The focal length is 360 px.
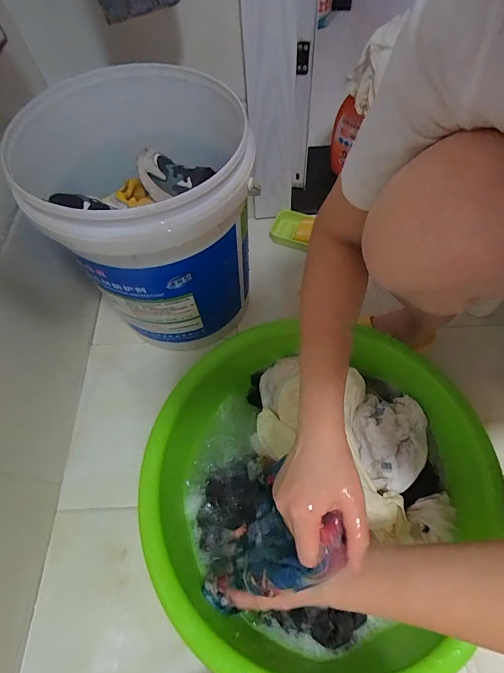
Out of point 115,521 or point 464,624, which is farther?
point 115,521

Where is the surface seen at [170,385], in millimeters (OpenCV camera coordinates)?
(-153, 91, 688)

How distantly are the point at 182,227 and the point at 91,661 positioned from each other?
584mm

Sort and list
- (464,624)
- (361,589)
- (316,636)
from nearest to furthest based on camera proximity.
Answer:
1. (464,624)
2. (361,589)
3. (316,636)

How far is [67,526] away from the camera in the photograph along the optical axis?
1.862ft

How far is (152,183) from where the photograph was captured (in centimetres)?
54.4

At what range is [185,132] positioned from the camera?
54.9 cm

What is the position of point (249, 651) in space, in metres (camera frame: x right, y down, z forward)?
(-0.002, 0.366, 0.423)

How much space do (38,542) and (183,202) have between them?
581mm

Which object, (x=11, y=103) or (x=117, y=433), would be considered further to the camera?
(x=117, y=433)

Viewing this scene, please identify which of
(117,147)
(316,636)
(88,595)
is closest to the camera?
(316,636)

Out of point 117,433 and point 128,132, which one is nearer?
point 128,132

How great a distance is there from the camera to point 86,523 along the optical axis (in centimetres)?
57.3

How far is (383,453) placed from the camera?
0.478 metres

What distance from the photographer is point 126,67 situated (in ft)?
1.669

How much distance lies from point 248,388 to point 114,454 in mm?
250

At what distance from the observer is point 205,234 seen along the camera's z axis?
1.461 ft

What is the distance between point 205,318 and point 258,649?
0.452 metres

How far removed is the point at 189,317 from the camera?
0.602 m

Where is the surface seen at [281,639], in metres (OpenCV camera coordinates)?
(0.036, 0.359, 0.431)

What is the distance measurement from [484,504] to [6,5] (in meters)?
1.013

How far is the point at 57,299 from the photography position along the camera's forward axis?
2.040 feet

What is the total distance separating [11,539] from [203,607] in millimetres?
336
